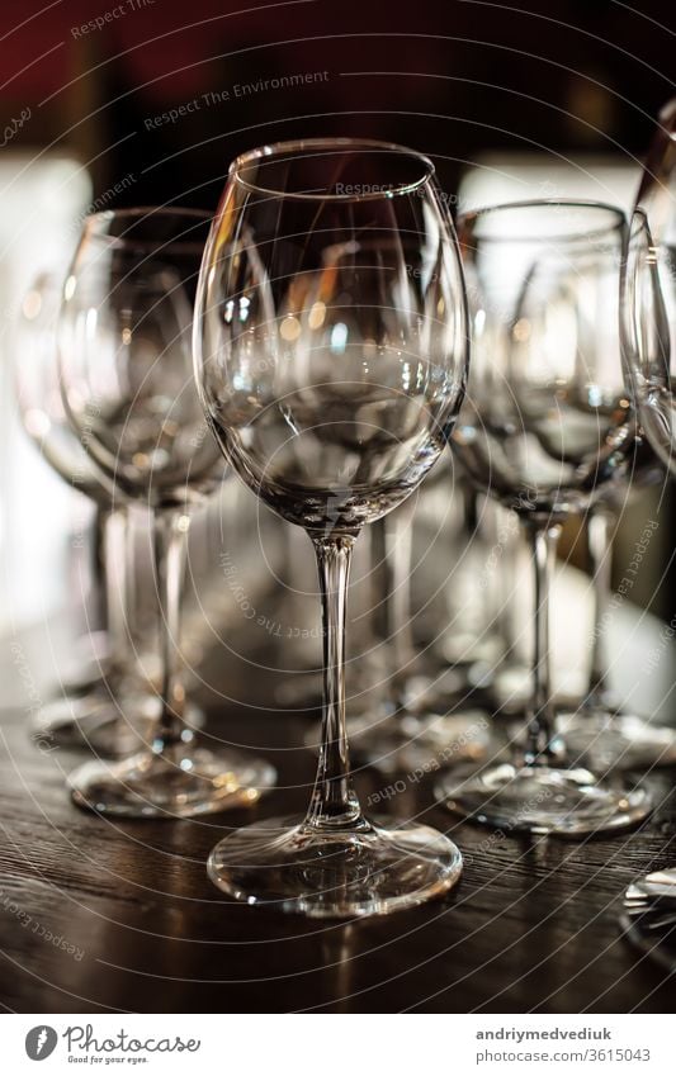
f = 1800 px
What is the real-world size of the wine glass at column 334, row 444 at its longest?
A. 0.214 m B. 0.142 m C. 0.322 m D. 0.485 m
A
Need the farther of the wine glass at column 334, row 444 and the blurred wine glass at column 546, row 459 from the camera.
A. the blurred wine glass B. the wine glass
A
Check the length of the blurred wine glass at column 546, row 459.
A. 0.407 m B. 0.210 m C. 0.056 m D. 0.108 m
B
I'd like the real length of the wine glass base at column 334, row 867, please.
A. 0.038 m B. 0.071 m
B
What's the 3D distance the blurred wine glass at column 546, row 459 to the wine glass base at column 334, row 867?
A. 0.055 m B. 0.115 m C. 0.165 m D. 0.080 m
C
The wine glass stem at column 334, row 730 — real length?
A. 0.084 m B. 0.159 m
A
